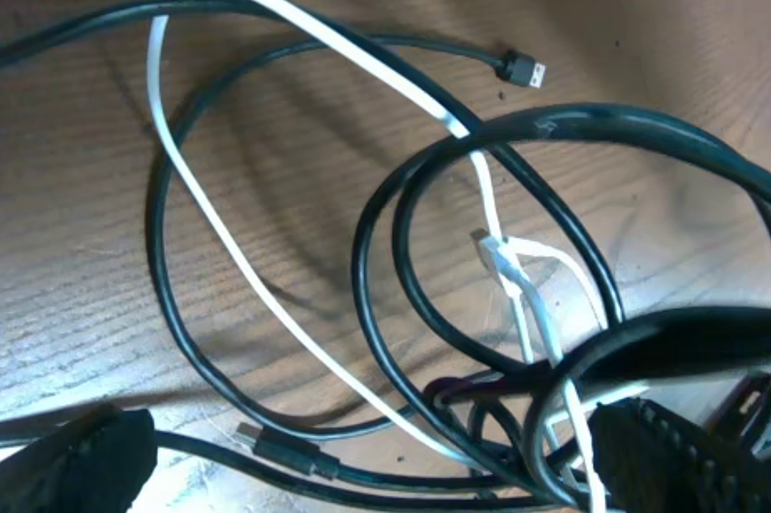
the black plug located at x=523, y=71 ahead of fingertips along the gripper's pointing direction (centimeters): 21
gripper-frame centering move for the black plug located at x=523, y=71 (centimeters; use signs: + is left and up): -7, 3
